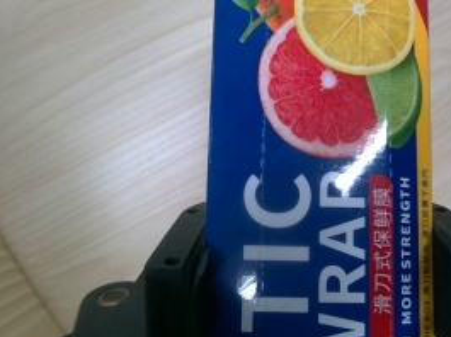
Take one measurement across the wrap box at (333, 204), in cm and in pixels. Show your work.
True size ≈ 5.1 cm
Endpoints: (206, 204), (431, 204)
Size in the image = 431 - 206 = 225 px
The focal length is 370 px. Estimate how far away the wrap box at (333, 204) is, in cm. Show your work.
Distance = focal length × true size / size in the image = 370 × 5.1 / 225 = 8.4 cm
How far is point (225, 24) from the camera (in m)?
0.086
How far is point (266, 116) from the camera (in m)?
0.084
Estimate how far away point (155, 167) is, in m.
0.260
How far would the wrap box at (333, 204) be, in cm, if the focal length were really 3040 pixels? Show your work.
Distance = focal length × true size / size in the image = 3040 × 5.1 / 225 = 68.9 cm
